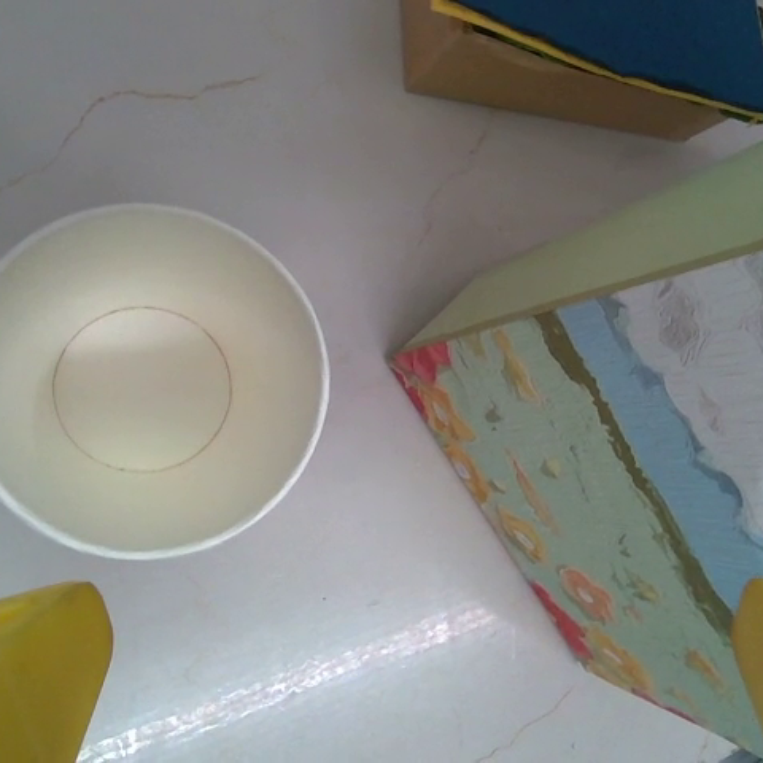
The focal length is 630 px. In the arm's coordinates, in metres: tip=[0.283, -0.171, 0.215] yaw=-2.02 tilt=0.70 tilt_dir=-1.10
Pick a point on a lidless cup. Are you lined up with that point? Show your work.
Lidless cup: pixel (142, 401)
Spot straight below the gripper: (212, 498)
Error right in the picture: about -0.032 m
Error up in the picture: about 0.040 m
Picture right, in the arm's axes = (cos(yaw), sin(yaw)) = (cos(-2.02), sin(-2.02)) = (-0.434, -0.901)
Picture up, in the arm's axes = (-sin(yaw), cos(yaw)) = (0.901, -0.434)
Move = error right * picture right + error up * picture up = -0.032 * (-0.434, -0.901) + 0.040 * (0.901, -0.434) = (0.050, 0.011) m
Goal = tip + move = (0.283, -0.171) + (0.050, 0.011) = (0.333, -0.160) m
Length of the move = sqrt(0.050^2 + 0.011^2) = 0.051 m
Lined up (within 0.02 m)? 0.051 >= 0.02, so no
